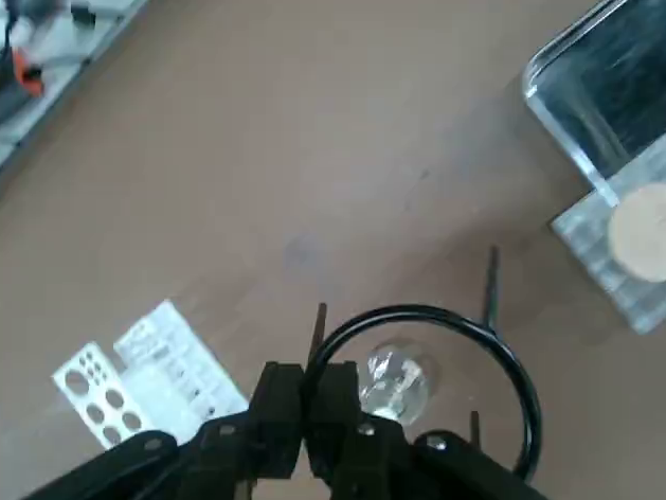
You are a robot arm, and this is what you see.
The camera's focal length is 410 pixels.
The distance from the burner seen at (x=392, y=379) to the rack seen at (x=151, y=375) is 28.1 centimeters.
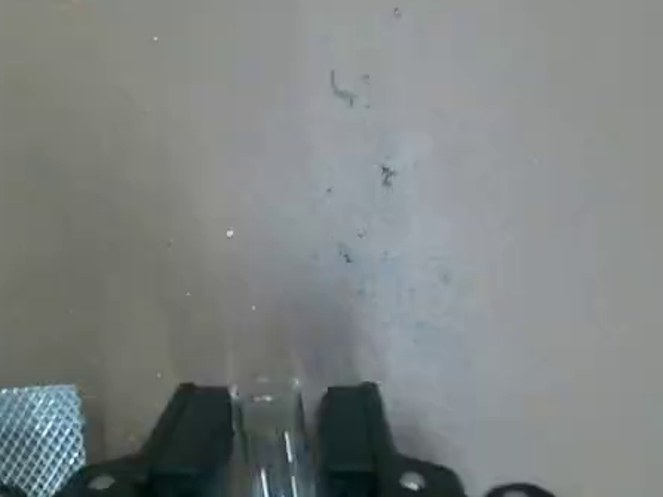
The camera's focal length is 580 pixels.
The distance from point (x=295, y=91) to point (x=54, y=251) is 10.0 centimeters.
